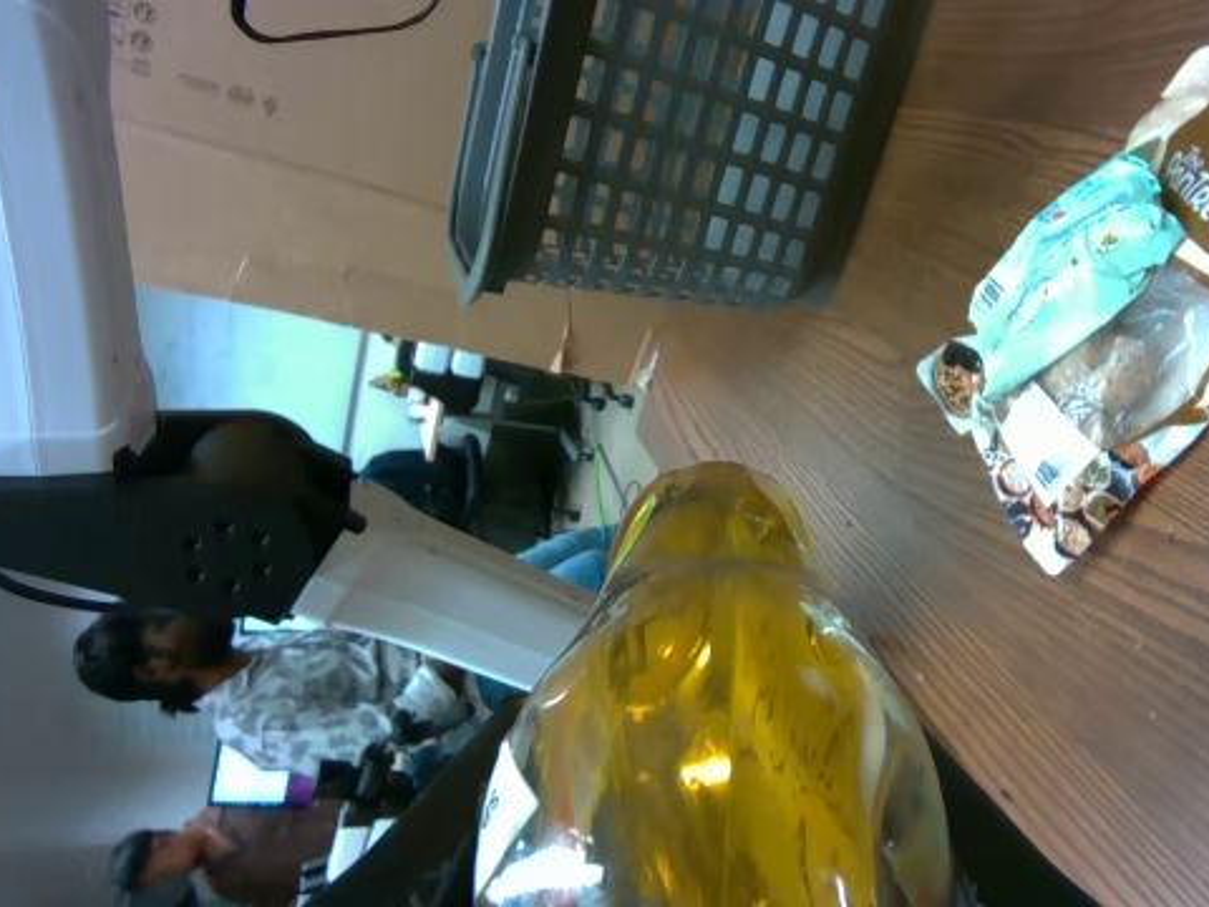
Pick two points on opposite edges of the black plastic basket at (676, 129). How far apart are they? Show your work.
Actual span ~ 32.5 cm
Edges: (462, 153), (880, 153)
Span in pixels = 880 - 462 = 418 px
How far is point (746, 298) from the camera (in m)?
0.632
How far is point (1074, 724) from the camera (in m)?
0.401
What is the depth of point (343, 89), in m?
0.766
